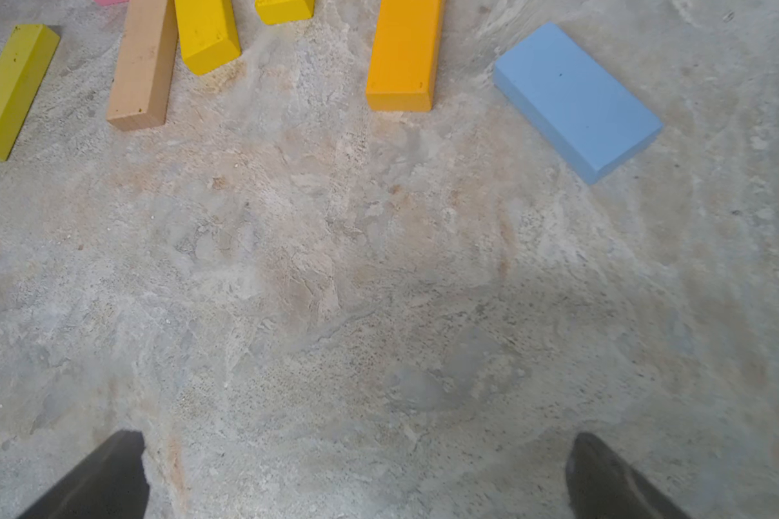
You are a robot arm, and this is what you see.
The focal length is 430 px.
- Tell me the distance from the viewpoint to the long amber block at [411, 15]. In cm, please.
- The depth is 20.5 centimeters.
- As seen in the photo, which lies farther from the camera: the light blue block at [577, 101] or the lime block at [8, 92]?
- I think the lime block.
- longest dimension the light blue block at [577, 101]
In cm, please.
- 6.1 centimeters end to end.
